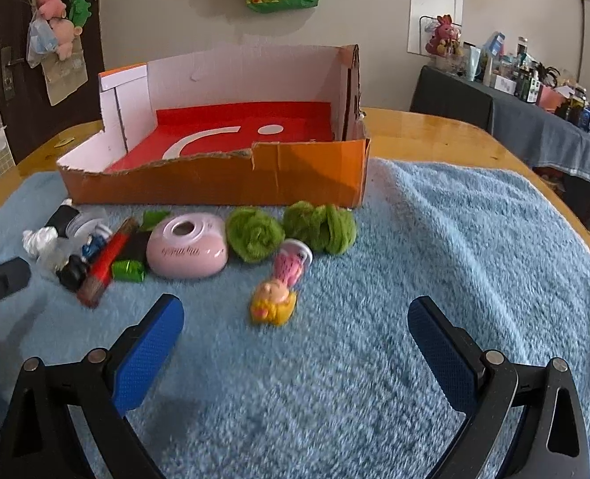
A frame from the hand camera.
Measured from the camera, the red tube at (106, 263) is 5.6 in away.
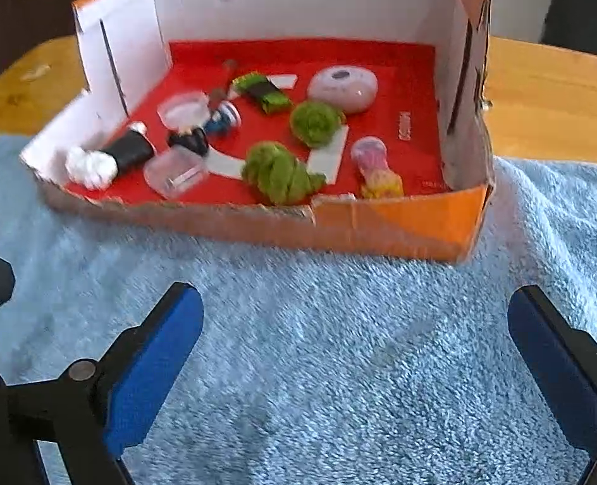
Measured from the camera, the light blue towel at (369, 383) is 6.1 in away.
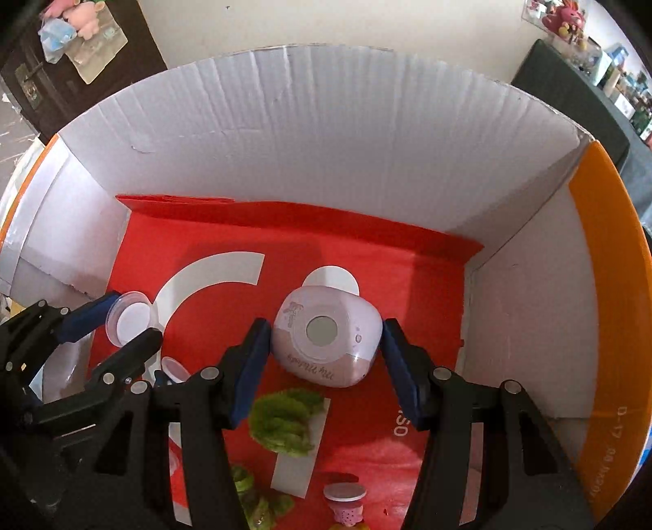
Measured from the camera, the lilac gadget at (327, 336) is 4.0 in away.
